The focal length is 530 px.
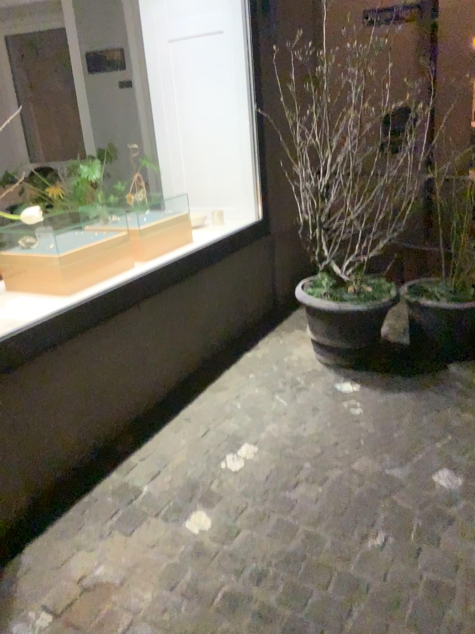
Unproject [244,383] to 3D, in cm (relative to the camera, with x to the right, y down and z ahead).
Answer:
(5, 39, 280)

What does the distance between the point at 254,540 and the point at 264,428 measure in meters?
0.66

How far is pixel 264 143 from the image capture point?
3.69 metres

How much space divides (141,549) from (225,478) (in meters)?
0.44

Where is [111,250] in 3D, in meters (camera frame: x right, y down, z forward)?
(-0.61, -0.29, 2.60)

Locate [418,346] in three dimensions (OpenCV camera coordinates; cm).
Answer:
(102, 21, 296)

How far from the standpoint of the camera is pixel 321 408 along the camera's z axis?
2.56m

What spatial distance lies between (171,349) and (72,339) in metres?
0.72

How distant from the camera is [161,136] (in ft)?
12.2

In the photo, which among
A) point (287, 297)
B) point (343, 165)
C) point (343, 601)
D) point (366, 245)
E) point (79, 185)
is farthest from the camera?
point (287, 297)

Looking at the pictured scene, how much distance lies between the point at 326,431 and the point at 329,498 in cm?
43

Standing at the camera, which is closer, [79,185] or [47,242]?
[47,242]

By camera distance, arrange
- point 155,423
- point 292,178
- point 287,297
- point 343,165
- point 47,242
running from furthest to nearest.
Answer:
point 287,297 > point 292,178 > point 343,165 > point 155,423 > point 47,242

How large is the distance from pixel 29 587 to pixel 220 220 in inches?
100.0

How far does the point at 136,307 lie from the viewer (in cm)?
243

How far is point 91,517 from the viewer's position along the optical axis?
1.87 meters

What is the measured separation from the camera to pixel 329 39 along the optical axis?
2.54 metres

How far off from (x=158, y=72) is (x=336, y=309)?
213 centimetres

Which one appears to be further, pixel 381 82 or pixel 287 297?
pixel 287 297

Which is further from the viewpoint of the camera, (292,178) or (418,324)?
(292,178)

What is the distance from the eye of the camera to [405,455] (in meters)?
2.21

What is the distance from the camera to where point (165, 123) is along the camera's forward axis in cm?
369

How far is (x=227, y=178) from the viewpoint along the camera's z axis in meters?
3.59
